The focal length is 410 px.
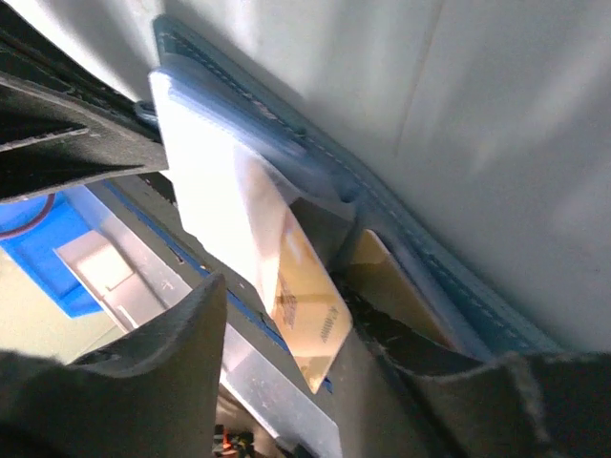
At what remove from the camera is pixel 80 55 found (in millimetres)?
190

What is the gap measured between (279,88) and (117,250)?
0.489 meters

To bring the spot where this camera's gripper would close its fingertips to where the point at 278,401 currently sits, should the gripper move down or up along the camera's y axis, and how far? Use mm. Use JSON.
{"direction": "down", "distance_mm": 148}

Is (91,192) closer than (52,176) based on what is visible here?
No

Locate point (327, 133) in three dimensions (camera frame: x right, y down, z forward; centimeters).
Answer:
(0.5, -2.4, 10.3)

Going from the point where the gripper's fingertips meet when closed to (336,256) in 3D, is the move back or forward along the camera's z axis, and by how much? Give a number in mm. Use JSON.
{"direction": "back", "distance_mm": 28}

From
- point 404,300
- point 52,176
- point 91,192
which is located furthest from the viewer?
point 91,192

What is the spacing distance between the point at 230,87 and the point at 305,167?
3.1 centimetres

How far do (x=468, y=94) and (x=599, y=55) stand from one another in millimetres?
19

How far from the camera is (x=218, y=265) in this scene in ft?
0.807

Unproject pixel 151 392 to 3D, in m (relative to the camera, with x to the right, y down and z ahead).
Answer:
(-0.024, 0.025, 0.061)

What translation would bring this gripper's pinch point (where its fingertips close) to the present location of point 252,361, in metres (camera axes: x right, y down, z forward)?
(-0.035, 0.096, 0.203)

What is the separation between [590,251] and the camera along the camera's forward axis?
0.075m

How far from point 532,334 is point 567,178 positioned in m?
0.041

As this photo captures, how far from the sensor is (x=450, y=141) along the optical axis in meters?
0.081

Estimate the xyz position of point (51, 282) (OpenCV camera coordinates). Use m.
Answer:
(-0.406, 0.086, 0.623)

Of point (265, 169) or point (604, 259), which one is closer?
point (604, 259)

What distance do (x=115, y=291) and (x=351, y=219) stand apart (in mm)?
510

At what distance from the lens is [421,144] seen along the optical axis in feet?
0.282

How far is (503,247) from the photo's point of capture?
8.8 cm

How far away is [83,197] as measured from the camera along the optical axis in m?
0.461

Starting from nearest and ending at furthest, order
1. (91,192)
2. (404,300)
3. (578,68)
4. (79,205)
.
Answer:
(578,68), (404,300), (91,192), (79,205)

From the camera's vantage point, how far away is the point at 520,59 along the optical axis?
0.207 feet

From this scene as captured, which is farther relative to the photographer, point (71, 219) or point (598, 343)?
point (71, 219)

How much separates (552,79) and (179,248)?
10.02 inches

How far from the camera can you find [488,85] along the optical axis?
0.226 feet

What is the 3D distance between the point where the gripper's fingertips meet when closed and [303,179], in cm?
5.5
